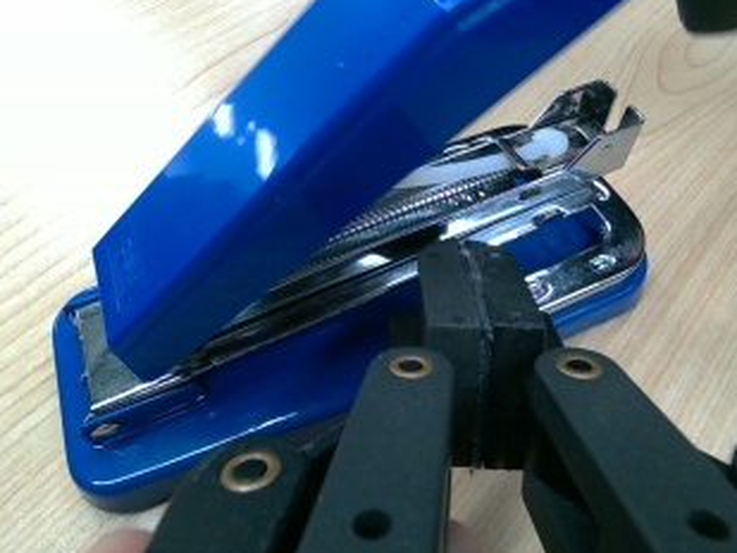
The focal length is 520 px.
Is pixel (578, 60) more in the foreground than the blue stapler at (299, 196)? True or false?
False.

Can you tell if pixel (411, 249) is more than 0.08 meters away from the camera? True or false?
True.

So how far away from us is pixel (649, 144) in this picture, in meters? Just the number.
0.151

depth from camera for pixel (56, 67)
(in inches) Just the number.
7.3

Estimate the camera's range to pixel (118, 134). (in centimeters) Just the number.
16.4

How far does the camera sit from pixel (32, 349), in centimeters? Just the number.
12.1

